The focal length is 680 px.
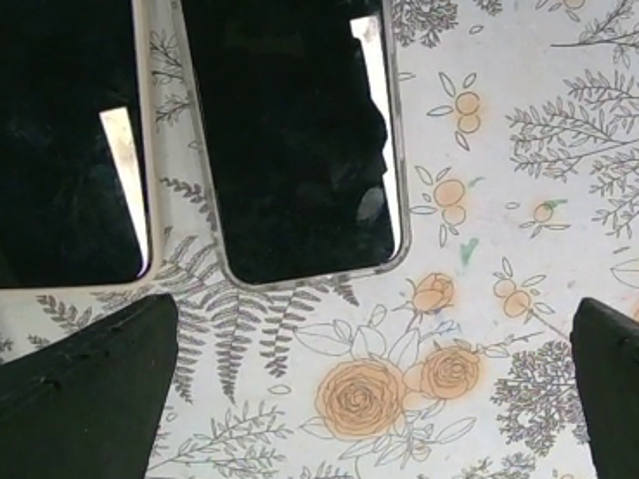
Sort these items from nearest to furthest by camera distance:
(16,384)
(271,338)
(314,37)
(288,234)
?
(16,384)
(314,37)
(288,234)
(271,338)

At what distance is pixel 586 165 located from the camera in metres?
0.275

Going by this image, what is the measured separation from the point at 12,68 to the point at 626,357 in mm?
212

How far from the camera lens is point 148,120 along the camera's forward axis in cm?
24.1

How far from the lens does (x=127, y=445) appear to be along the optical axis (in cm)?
12.4

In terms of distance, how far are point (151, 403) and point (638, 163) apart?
229mm

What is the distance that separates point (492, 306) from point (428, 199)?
2.28 inches

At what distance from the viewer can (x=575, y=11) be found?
25.5 cm

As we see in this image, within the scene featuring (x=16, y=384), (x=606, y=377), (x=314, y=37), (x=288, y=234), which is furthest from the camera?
(x=288, y=234)

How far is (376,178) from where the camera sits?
25.8cm

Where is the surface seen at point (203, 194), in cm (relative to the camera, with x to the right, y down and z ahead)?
(-4.4, -1.7, 26.4)

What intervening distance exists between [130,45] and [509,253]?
0.558 ft

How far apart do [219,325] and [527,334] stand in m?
0.135

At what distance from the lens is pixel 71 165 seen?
0.244 metres

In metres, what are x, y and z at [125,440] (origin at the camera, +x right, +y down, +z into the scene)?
(-0.034, 0.035, 0.123)

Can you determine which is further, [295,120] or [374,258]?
[374,258]

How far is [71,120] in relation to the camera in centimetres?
24.0

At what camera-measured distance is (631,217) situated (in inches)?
11.20

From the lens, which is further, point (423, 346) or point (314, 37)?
point (423, 346)

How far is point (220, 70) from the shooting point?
0.789 ft

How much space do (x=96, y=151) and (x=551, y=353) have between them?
21.0 centimetres

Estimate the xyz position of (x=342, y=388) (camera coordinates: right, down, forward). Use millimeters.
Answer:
(10, 65, 296)

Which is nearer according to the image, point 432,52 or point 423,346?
point 432,52
